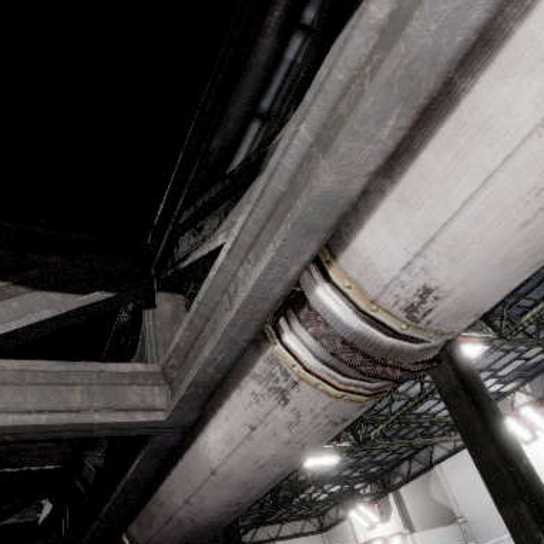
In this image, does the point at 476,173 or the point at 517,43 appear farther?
the point at 476,173

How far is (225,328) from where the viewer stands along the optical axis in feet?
3.65

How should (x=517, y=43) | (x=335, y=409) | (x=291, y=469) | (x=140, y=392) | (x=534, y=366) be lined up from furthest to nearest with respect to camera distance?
(x=534, y=366), (x=291, y=469), (x=140, y=392), (x=335, y=409), (x=517, y=43)

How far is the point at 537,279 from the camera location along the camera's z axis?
44.5 feet

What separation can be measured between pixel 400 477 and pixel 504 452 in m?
23.5

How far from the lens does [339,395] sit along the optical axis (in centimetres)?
120

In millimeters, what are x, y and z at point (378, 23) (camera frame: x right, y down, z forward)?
(183, -428, 788)

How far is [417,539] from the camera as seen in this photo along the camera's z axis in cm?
2023

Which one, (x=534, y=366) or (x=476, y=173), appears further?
(x=534, y=366)

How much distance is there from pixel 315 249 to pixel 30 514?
440 centimetres

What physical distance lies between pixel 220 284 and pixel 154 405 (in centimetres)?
53

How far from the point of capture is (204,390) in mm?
1334

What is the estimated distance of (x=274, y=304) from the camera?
109cm

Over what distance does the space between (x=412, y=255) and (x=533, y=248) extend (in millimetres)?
221

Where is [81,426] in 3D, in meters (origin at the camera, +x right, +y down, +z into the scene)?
(-0.55, 0.45, 1.32)

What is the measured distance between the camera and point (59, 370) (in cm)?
138

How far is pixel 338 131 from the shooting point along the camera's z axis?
2.86 ft

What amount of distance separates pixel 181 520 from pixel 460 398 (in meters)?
4.64

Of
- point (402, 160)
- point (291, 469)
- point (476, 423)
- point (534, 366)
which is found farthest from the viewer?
point (534, 366)

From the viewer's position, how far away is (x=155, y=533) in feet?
6.69

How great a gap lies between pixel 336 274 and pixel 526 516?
5177 mm

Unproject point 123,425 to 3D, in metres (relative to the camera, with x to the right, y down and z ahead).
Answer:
(-0.45, 0.46, 1.37)

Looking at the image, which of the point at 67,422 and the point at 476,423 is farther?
the point at 476,423
